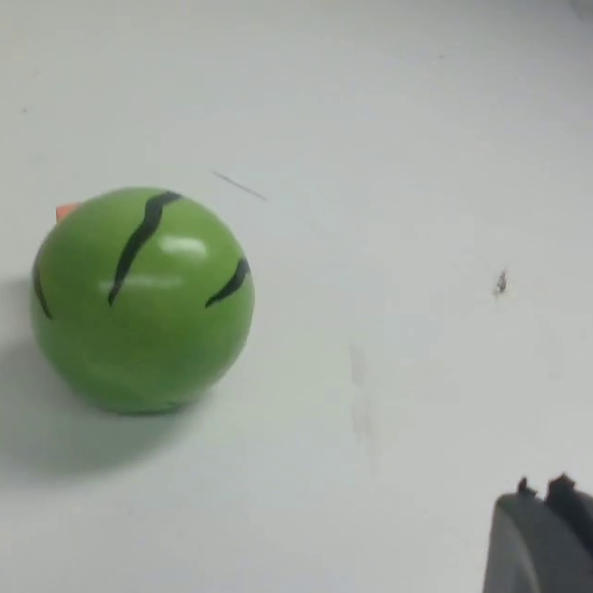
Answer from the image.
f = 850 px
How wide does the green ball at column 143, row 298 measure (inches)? Looks like 2.8 in.
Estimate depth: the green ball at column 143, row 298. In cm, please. I'd say 25.5 cm.
